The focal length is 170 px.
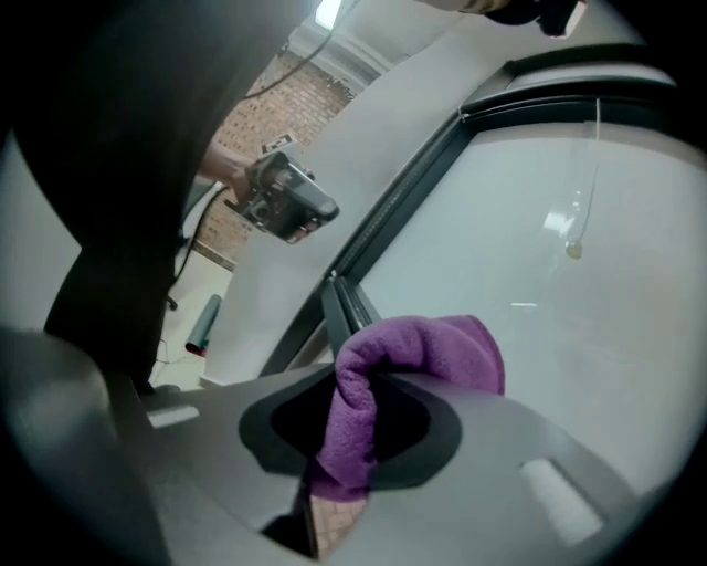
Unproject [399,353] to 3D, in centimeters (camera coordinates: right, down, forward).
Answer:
(2.6, 4.2, 9.1)

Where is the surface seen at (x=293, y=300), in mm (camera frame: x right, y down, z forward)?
(-226, 69, 582)

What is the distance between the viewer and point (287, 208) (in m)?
0.21

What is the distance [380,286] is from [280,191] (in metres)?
0.34

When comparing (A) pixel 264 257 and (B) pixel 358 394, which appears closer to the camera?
(B) pixel 358 394

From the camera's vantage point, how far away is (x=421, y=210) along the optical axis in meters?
0.46

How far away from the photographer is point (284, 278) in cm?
54.4

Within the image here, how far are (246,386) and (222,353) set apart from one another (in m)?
0.79

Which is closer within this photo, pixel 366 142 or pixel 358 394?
pixel 358 394

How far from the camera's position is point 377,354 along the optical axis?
3.68 inches

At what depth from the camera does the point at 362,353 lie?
0.10 m

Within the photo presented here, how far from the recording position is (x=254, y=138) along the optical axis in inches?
47.69

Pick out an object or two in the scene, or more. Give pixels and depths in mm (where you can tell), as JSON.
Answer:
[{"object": "glass", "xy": [574, 300]}, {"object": "cloth", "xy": [409, 366], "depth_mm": 92}]

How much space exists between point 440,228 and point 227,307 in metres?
0.73

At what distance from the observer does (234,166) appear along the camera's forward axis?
0.18m

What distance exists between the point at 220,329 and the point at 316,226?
63.9cm

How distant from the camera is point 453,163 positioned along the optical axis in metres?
0.43

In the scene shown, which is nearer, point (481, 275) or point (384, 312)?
point (481, 275)
